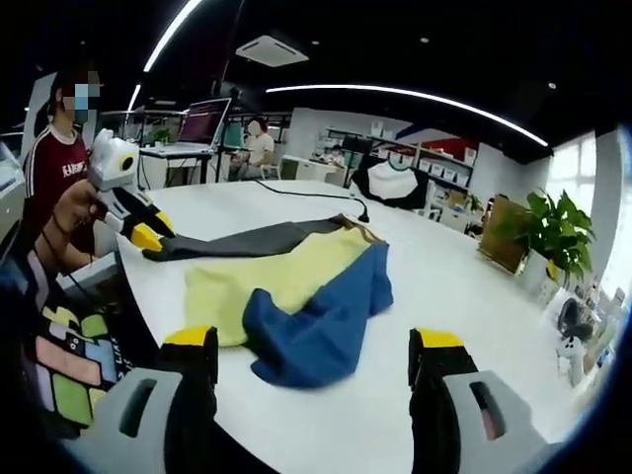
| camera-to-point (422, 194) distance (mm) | 1070 |
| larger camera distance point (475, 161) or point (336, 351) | point (475, 161) |
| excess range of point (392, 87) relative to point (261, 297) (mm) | 2775 |
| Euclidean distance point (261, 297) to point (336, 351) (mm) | 80 |
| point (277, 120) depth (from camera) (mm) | 6401 |
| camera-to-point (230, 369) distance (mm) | 135 |
